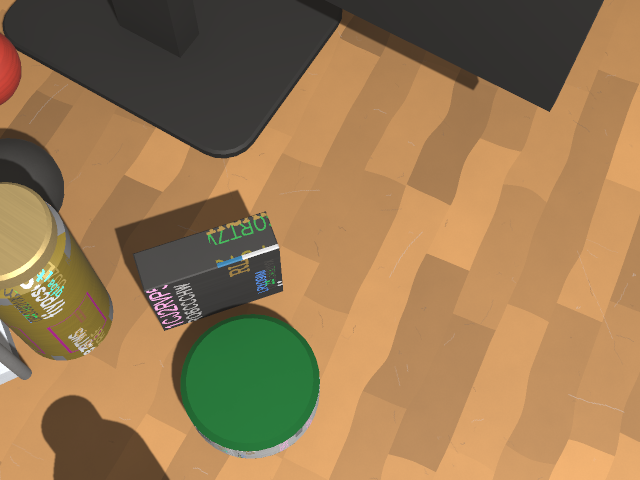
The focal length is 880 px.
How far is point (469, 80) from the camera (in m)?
0.658
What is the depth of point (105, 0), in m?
0.672
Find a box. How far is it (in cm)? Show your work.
Pixel: (211, 271)
Endpoints: (145, 293), (279, 250)
Apparent size = √((279 - 145)² + (293 - 250)²) = 141 px
Physical size ≈ 8.2 cm
Distance from the camera = focal length · physical size / apparent size = 880 · 8.2 / 141 = 51.2 cm
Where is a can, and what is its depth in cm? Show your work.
Pixel: (250, 385)
Endpoints: (250, 314), (250, 458)
Apparent size = 458 - 314 = 144 px
Physical size ≈ 8.7 cm
Distance from the camera = focal length · physical size / apparent size = 880 · 8.7 / 144 = 53.2 cm
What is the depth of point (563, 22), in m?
0.444
